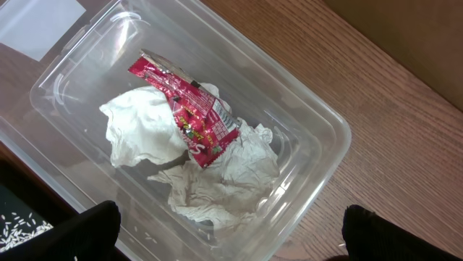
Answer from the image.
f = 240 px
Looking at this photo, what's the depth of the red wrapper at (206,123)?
249 millimeters
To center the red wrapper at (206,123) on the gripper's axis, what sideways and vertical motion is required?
left 27 millimeters, then down 30 millimeters
